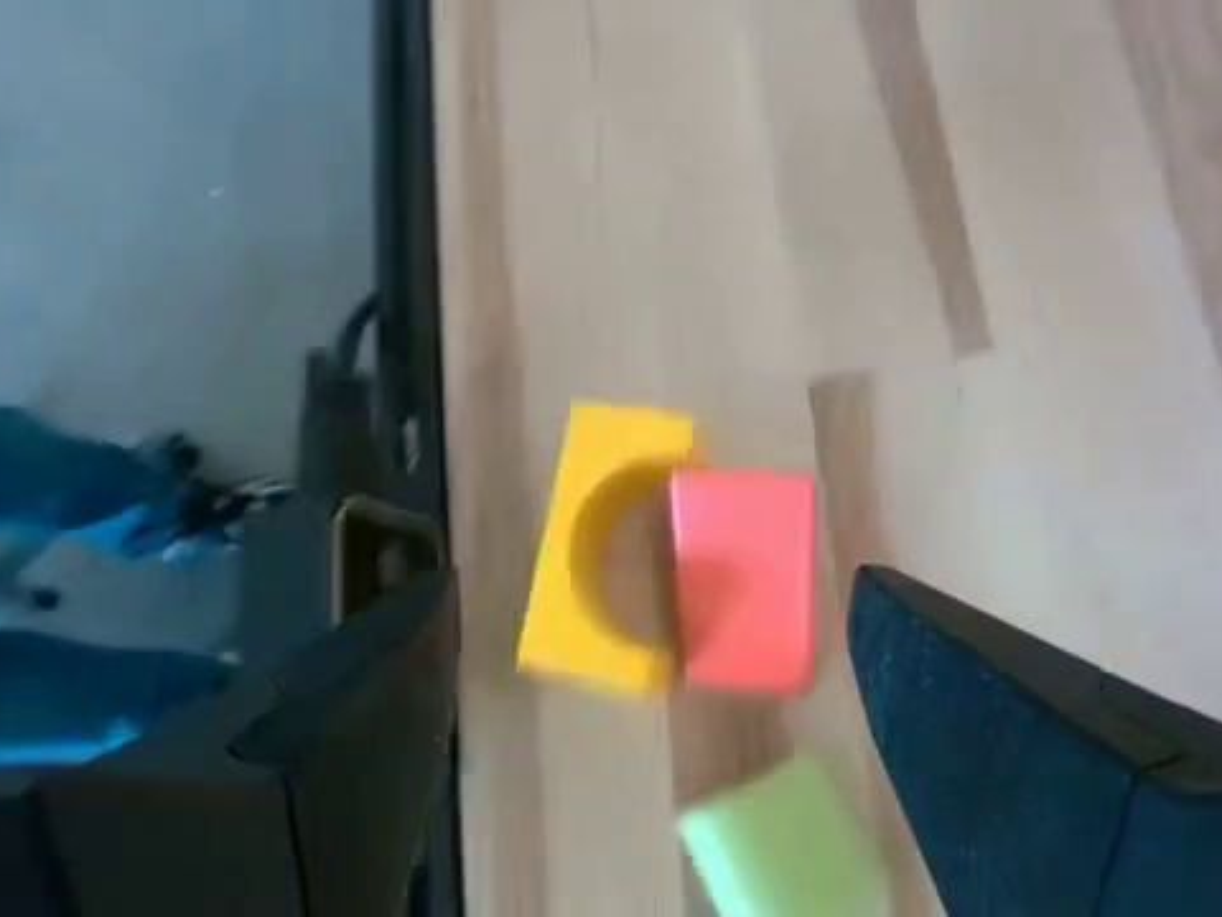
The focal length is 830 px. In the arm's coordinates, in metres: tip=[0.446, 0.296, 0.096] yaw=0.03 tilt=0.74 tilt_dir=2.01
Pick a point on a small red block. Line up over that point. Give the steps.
Small red block: at (742, 510)
Going straight down, the gripper lands at: (758, 656)
Offset right in the image ≈ 0.002 m
Offset up in the image ≈ 0.028 m
Image right, in the arm's axes = (cos(yaw), sin(yaw)) = (cos(0.03), sin(0.03)) = (1.000, 0.030)
Image up, in the arm's axes = (-sin(yaw), cos(yaw)) = (-0.030, 1.000)
Move = offset right * image right + offset up * image up = 0.002 * (1.000, 0.030) + 0.028 * (-0.030, 1.000) = (0.001, 0.028) m
Goal = tip + move = (0.446, 0.296) + (0.001, 0.028) = (0.447, 0.324) m
Length of the move = sqrt(0.001^2 + 0.028^2) = 0.028 m
Lined up before moving (within 0.02 m)? 0.028 >= 0.02, so no
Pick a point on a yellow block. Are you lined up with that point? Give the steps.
Yellow block: at (630, 444)
Going straight down, the gripper lands at: (758, 656)
Offset right in the image ≈ -0.023 m
Offset up in the image ≈ 0.045 m
Image right, in the arm's axes = (cos(yaw), sin(yaw)) = (cos(0.03), sin(0.03)) = (1.000, 0.030)
Image up, in the arm's axes = (-sin(yaw), cos(yaw)) = (-0.030, 1.000)
Move = offset right * image right + offset up * image up = -0.023 * (1.000, 0.030) + 0.045 * (-0.030, 1.000) = (-0.024, 0.044) m
Goal = tip + move = (0.446, 0.296) + (-0.024, 0.044) = (0.422, 0.340) m
Length of the move = sqrt((-0.024)^2 + 0.044^2) = 0.050 m
Lined up (within 0.02 m)? 0.050 >= 0.02, so no
